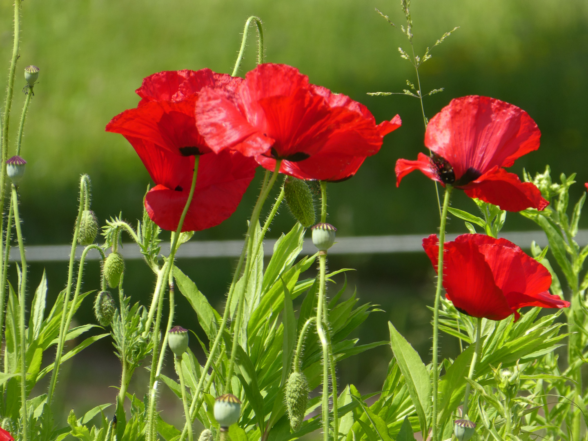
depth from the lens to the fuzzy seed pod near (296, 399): 41 cm
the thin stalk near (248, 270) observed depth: 40 cm
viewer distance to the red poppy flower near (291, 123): 41 cm
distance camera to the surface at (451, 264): 46 cm
